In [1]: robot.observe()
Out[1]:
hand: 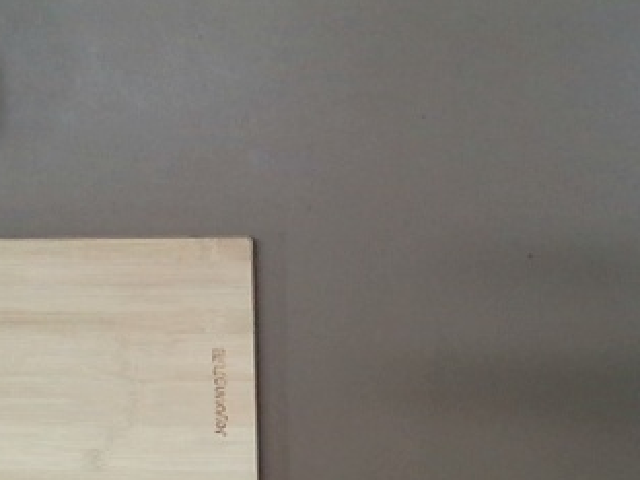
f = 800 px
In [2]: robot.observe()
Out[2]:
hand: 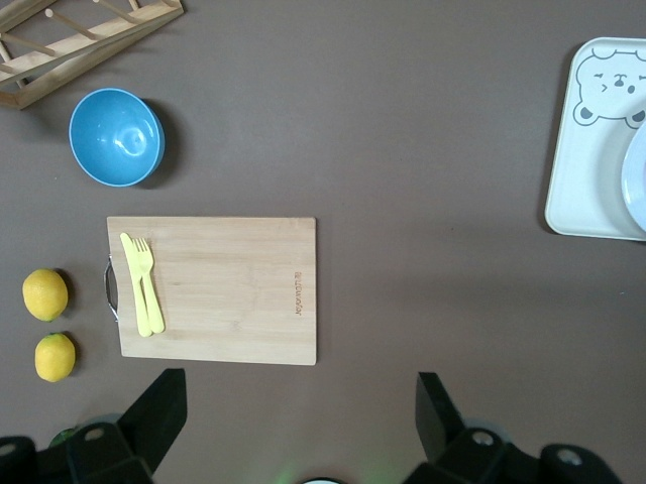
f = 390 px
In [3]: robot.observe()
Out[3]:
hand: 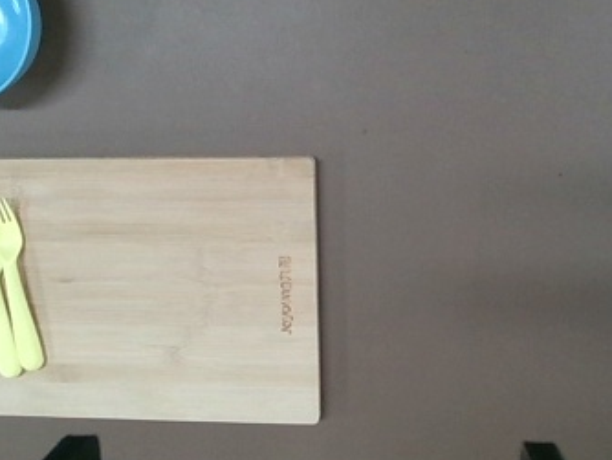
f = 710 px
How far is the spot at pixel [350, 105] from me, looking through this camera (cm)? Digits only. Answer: 58.9
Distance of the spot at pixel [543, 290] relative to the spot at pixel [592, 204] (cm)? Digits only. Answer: 8.4
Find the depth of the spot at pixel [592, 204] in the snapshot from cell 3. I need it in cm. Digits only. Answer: 57.9
